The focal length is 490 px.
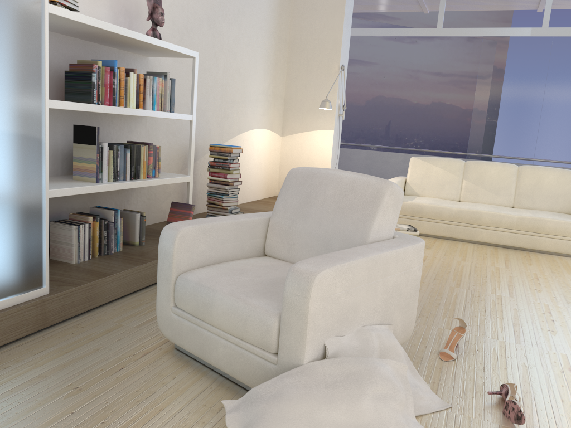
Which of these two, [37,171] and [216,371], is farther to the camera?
[37,171]

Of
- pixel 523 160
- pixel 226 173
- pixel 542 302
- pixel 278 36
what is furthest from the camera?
pixel 523 160

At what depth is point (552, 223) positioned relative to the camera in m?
4.94

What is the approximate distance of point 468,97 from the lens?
14.1 metres

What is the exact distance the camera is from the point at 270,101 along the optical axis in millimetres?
6076

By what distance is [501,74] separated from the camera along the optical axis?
7792mm

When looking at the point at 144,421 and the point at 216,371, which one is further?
the point at 216,371

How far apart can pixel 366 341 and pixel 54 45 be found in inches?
101

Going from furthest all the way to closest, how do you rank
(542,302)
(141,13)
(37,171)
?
(141,13)
(542,302)
(37,171)

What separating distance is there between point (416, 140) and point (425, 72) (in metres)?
1.84

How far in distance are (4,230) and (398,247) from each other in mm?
1694

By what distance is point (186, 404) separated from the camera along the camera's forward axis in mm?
1840

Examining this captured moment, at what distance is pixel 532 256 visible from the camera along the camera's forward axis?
488 cm

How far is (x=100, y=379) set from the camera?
6.44ft

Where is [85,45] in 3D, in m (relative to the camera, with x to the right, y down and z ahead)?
(-1.32, -1.12, 3.27)

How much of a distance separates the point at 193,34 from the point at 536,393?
3.78 metres

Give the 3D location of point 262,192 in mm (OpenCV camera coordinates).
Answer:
(-284, -270, 6222)

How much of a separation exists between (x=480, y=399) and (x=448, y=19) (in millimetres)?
13969

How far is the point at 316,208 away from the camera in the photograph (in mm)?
2397

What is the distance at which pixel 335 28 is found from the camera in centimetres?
609

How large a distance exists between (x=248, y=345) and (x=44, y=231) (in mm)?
1157

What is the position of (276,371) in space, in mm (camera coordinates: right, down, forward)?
(-32, 578, 1807)
